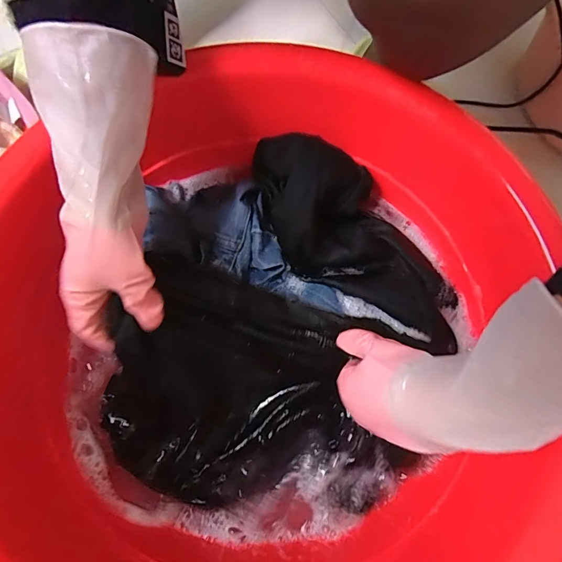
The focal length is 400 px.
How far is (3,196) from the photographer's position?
345 mm

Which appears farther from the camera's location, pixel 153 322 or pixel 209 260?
pixel 209 260

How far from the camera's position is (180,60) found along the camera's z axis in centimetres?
35.5

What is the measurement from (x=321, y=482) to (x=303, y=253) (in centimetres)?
23.8

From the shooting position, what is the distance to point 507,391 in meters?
0.228

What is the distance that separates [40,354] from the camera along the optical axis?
1.275ft

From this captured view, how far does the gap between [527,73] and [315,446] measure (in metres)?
0.615

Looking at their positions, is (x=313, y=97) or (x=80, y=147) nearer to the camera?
(x=80, y=147)

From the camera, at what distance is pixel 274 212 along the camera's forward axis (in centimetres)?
41.4

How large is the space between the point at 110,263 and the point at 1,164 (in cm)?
15.0

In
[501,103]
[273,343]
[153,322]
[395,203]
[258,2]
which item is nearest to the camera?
[153,322]

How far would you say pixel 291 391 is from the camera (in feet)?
1.366

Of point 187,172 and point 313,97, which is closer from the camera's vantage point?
point 313,97

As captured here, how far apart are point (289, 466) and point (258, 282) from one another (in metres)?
0.200

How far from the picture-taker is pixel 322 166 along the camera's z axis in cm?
39.8

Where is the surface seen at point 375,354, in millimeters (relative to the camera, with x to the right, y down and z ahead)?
(74, 57, 312)

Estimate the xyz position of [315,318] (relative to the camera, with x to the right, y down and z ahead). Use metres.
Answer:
(0.034, 0.037, 0.392)

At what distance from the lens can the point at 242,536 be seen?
1.333 ft

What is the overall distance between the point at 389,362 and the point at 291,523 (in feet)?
0.768

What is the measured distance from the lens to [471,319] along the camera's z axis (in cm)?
42.9

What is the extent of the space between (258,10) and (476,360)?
0.717 m

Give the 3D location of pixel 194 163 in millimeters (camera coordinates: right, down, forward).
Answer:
(-103, -140, 474)

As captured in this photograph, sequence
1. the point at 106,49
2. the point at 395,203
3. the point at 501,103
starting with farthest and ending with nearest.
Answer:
the point at 501,103, the point at 395,203, the point at 106,49
